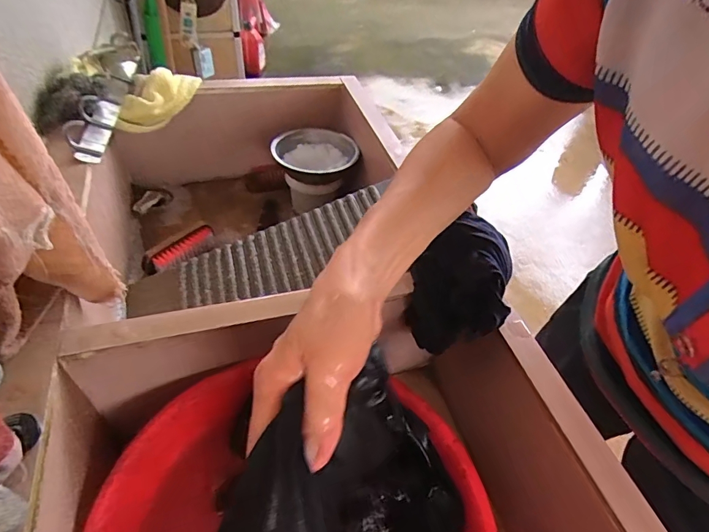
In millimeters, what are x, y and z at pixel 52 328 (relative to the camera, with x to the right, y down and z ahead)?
(-304, 63, 433)

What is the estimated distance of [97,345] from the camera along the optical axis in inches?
16.63

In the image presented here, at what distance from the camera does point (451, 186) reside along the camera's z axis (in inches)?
13.62

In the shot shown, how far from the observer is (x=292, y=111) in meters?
0.91

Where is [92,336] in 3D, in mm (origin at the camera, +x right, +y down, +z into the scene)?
(-260, 69, 427)

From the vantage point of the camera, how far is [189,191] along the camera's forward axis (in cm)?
91.9

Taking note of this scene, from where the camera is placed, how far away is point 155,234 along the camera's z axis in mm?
812

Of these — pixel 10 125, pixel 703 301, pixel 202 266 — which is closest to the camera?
pixel 703 301

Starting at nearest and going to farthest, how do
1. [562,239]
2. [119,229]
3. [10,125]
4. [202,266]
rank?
[10,125]
[202,266]
[119,229]
[562,239]

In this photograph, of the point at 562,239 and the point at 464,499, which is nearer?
the point at 464,499

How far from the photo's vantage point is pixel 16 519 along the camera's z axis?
0.29 m

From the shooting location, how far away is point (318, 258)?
615 millimetres

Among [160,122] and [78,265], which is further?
[160,122]

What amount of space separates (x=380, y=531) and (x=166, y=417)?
0.24 meters

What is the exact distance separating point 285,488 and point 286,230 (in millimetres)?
489

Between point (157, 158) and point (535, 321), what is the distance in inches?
50.84

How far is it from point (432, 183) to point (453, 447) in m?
0.29

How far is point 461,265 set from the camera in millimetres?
462

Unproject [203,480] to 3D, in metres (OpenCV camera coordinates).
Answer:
(-0.164, 0.231, 0.465)

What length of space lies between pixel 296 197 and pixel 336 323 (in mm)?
714

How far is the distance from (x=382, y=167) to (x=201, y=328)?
70.6 cm

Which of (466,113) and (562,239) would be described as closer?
(466,113)

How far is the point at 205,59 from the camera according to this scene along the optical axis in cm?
172.9
